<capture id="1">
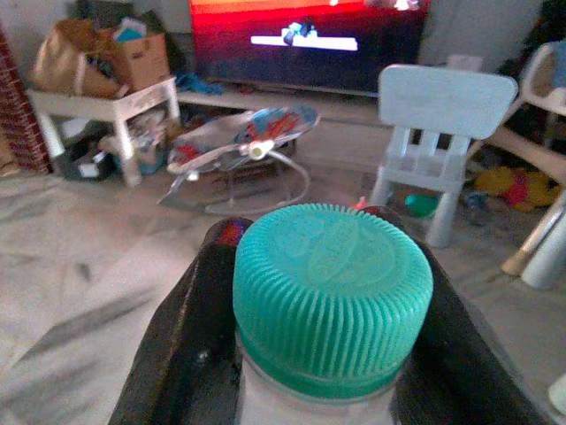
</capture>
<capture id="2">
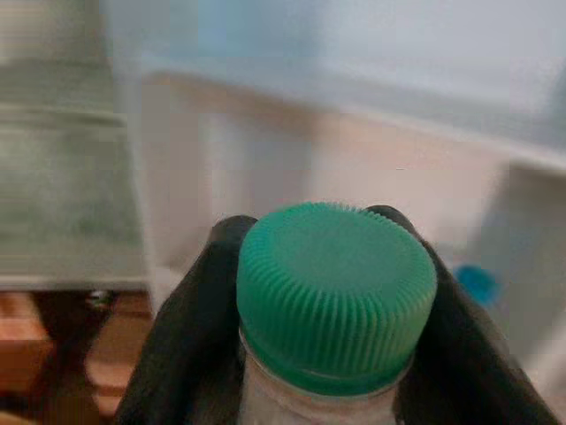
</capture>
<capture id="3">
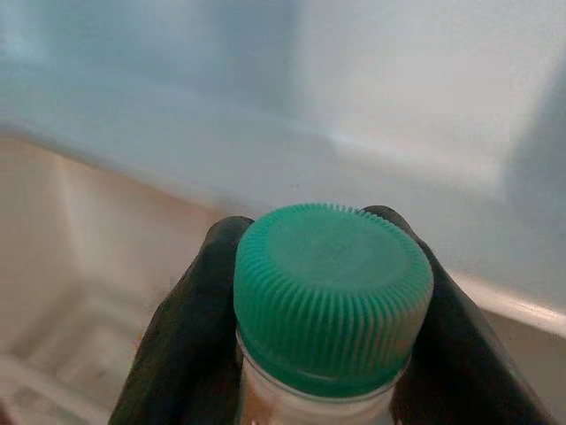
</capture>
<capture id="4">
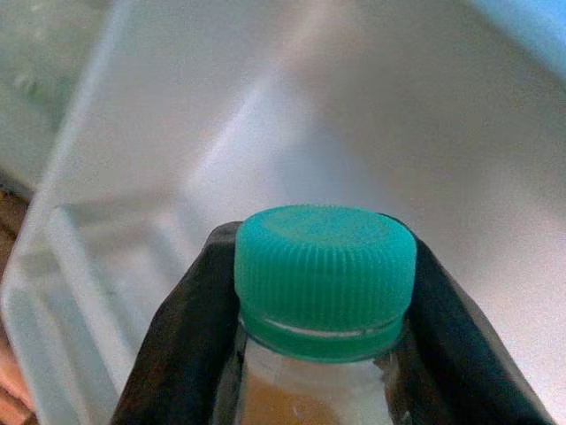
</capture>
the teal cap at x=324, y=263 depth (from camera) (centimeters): 5.5
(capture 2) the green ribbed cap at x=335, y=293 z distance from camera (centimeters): 5.6
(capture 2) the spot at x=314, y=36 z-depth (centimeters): 24.7
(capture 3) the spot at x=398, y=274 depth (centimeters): 6.1
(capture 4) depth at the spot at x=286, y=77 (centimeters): 18.1
